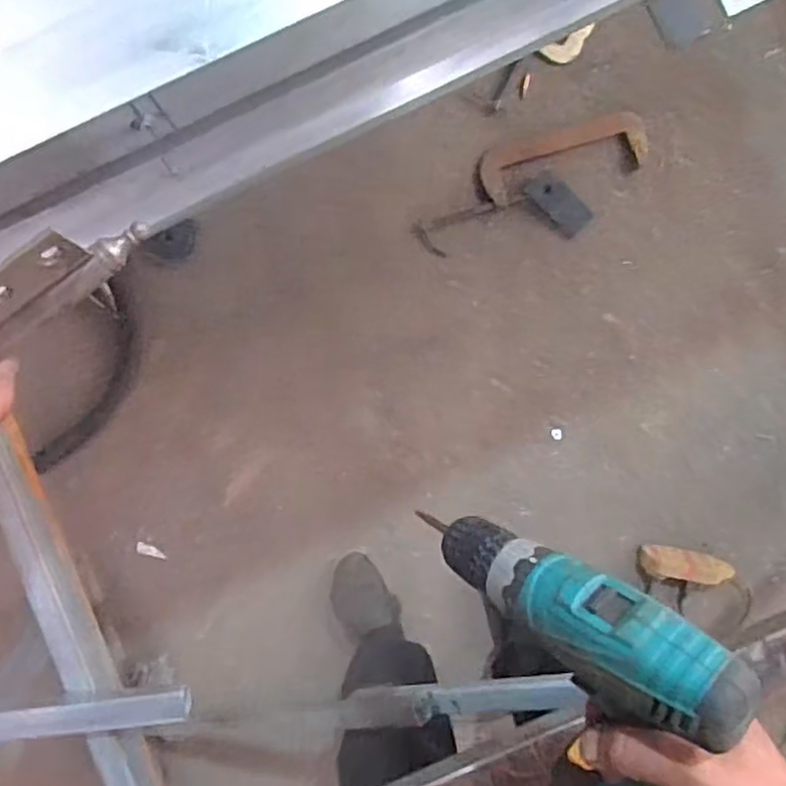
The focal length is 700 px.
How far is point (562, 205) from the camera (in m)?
1.32
